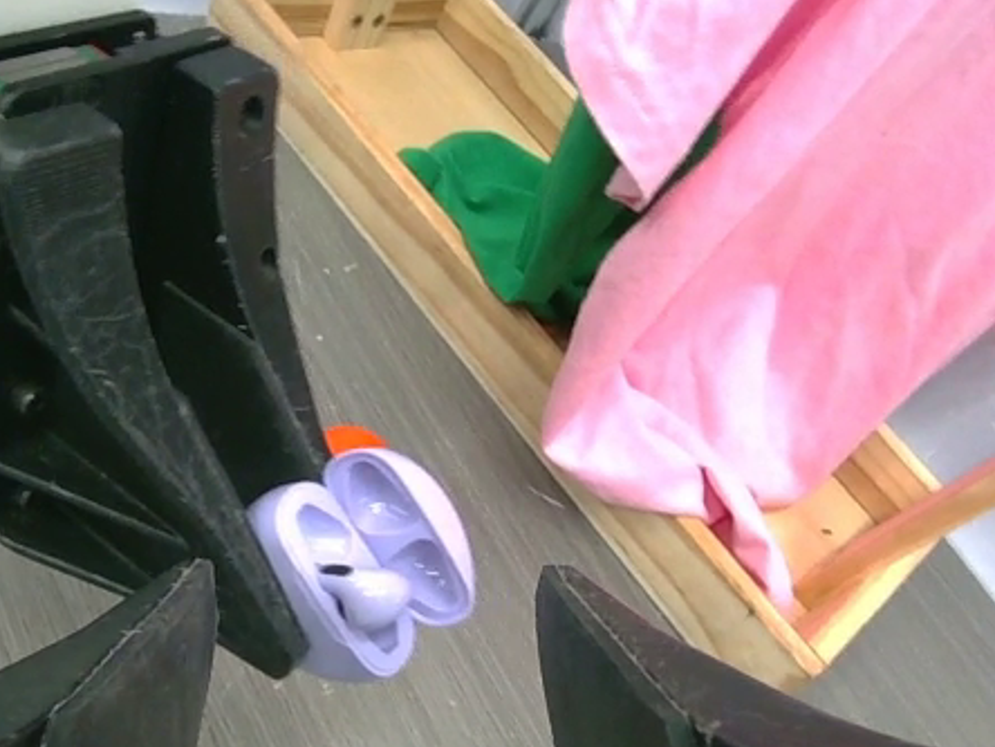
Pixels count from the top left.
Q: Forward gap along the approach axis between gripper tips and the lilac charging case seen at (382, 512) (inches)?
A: ~1.5 inches.
